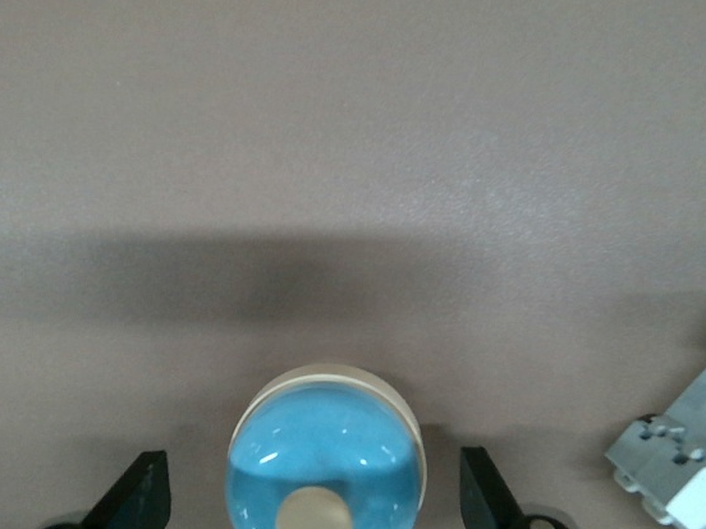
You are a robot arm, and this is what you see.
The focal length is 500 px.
How far is it from point x=670, y=38 over to point x=140, y=262, in cm? Just the number.
18.2

Between point x=32, y=68 and point x=609, y=408, how far is it, in cm? Just the number.
21.9

I want to know how far point x=140, y=262 is from the camera. Answer in cm. Just the number.
16.3

